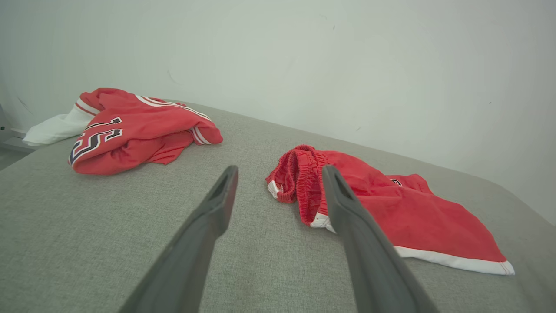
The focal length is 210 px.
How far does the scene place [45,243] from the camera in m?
0.17

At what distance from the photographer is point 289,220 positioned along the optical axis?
24.6 centimetres

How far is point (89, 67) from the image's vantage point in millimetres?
550

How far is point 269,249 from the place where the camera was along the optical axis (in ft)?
0.70

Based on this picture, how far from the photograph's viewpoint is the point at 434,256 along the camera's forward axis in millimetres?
245

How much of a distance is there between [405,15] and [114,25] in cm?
72.7

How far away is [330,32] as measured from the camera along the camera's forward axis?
0.53 metres

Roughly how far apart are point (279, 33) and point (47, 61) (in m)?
0.63

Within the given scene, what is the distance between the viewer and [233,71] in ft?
1.86

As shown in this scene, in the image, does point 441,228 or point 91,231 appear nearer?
point 91,231

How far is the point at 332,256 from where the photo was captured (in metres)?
0.22

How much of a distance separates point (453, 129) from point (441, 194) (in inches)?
15.93

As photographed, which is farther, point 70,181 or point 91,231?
point 70,181

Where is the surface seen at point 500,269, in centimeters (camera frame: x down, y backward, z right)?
(15.9, -26.1, 30.0)

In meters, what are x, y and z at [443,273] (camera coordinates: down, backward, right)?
(0.147, -0.242, 0.199)

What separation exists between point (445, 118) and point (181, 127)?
752 millimetres

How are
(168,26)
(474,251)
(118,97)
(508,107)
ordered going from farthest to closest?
(508,107), (168,26), (118,97), (474,251)

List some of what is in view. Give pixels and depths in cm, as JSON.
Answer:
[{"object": "gathered waistband", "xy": [304, 173], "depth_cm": 24.6}]
